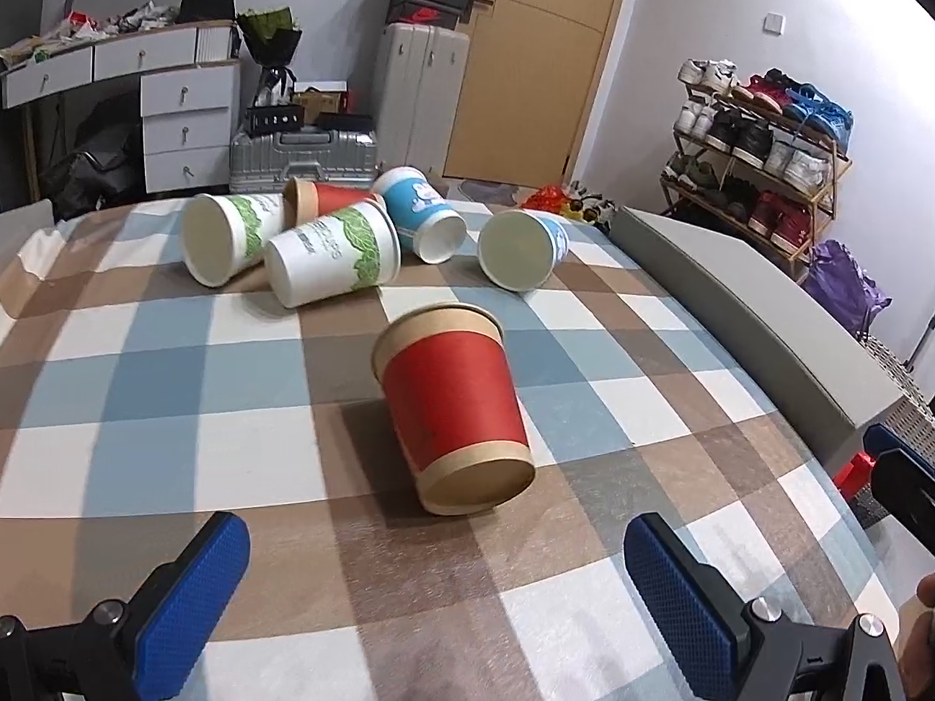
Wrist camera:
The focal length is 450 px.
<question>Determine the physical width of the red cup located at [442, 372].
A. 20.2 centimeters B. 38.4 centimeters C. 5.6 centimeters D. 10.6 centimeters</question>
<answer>C. 5.6 centimeters</answer>
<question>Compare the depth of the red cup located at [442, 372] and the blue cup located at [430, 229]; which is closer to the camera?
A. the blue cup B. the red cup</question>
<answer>B. the red cup</answer>
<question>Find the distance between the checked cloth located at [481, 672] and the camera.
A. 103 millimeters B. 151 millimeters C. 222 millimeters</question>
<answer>B. 151 millimeters</answer>
